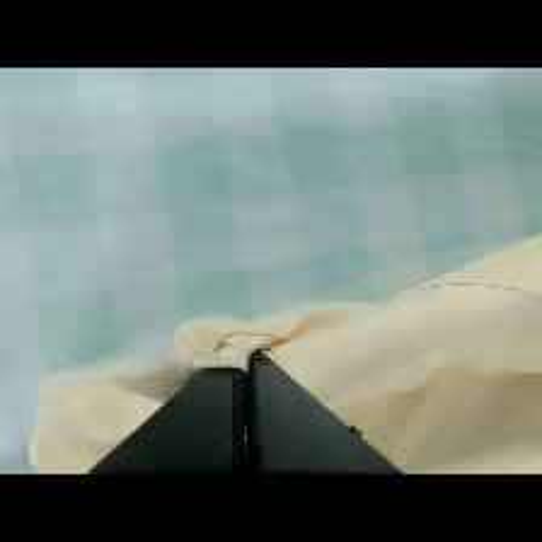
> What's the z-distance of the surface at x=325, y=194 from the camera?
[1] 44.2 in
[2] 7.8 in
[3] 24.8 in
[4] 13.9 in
4
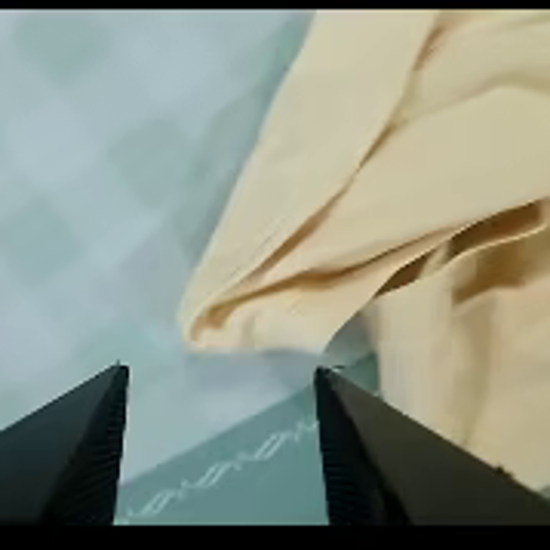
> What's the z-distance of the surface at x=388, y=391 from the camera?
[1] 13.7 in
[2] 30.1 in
1
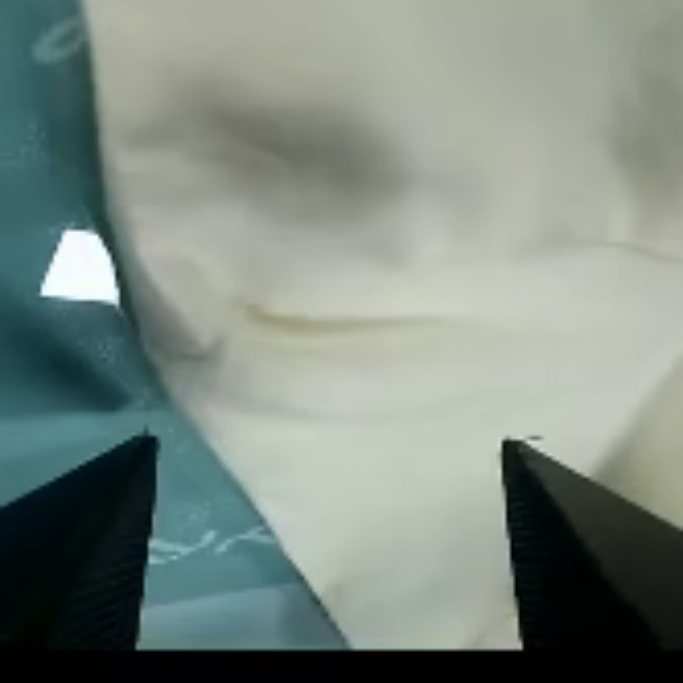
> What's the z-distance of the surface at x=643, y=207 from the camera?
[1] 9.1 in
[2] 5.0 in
1
